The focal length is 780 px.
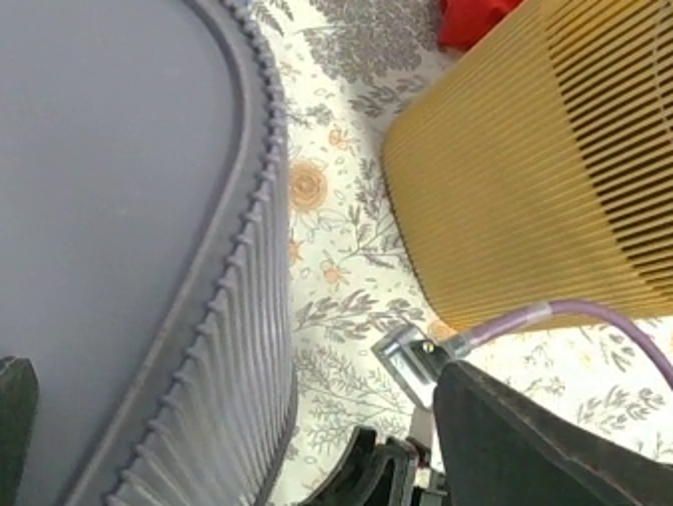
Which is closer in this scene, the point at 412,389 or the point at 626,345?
the point at 412,389

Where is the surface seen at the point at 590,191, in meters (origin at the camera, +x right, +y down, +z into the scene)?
(0.139, -0.034, 0.449)

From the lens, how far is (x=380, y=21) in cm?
66.9

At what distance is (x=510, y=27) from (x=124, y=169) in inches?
15.48

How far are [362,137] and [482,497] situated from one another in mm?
522

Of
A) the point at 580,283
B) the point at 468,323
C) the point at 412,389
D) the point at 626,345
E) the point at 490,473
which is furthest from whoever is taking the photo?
the point at 626,345

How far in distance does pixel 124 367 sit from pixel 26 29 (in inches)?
3.19

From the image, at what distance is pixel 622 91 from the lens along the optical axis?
0.415 m

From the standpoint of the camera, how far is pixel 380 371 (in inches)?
23.04

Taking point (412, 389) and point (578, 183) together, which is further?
point (578, 183)

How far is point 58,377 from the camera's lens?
0.445 ft

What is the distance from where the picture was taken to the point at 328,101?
0.624 metres

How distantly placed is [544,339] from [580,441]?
22.74 inches

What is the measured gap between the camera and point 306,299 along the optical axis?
570mm

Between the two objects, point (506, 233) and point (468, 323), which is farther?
point (468, 323)

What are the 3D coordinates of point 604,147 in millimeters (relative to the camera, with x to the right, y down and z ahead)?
(141, -56, 432)

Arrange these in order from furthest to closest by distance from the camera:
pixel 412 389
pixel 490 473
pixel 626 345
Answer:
pixel 626 345 > pixel 412 389 > pixel 490 473

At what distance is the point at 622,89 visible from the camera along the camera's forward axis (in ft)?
1.357

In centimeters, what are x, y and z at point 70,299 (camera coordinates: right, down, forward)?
(-5.0, 0.9, 14.2)

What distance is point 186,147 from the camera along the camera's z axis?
0.155m

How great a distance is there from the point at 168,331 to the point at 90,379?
16 millimetres

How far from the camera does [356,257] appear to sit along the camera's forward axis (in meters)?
0.601

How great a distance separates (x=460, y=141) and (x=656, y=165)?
0.154 metres
